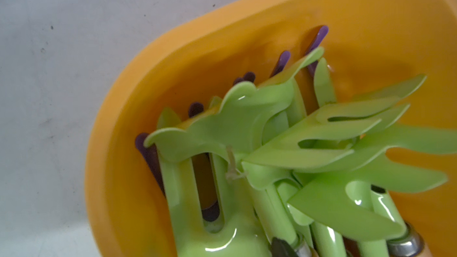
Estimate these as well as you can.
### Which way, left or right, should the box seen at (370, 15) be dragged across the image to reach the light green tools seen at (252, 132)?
left

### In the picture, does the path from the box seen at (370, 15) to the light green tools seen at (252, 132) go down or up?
down

